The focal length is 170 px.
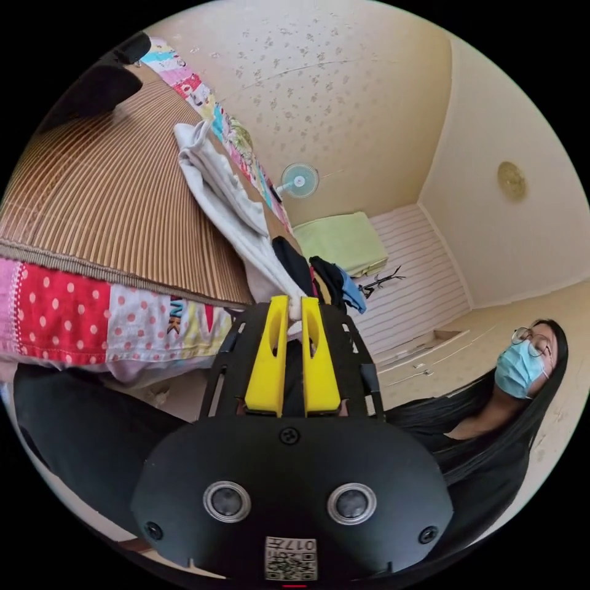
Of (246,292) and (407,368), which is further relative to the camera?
(407,368)

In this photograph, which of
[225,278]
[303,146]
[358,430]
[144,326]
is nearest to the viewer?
[358,430]

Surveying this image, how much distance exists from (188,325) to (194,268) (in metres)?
0.10

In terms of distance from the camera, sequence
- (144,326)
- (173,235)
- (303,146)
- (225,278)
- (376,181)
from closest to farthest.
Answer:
(144,326) → (173,235) → (225,278) → (303,146) → (376,181)

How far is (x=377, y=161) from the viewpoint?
156.2 centimetres

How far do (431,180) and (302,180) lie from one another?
2.08 m

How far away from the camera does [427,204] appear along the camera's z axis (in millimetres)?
2202

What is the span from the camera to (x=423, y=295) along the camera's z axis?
91.62 inches

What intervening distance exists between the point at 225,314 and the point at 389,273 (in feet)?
9.03

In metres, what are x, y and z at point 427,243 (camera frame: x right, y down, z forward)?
(2.192, -0.972, 2.365)

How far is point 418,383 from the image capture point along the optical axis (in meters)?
1.04

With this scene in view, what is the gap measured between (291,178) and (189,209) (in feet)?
5.06

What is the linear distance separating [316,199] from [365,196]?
0.77 metres

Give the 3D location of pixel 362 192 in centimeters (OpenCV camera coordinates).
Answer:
(90.2, -151.8, 204.4)

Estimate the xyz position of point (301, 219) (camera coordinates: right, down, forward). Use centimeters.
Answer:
(4.6, -118.4, 236.9)

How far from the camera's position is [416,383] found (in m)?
1.05

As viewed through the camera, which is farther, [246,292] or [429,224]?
[429,224]

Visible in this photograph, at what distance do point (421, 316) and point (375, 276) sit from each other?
0.98 meters

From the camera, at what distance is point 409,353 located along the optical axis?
2.25m

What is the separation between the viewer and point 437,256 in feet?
7.53

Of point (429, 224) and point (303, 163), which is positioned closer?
point (303, 163)

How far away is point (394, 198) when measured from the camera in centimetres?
225.2

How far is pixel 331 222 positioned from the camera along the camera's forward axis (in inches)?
95.26
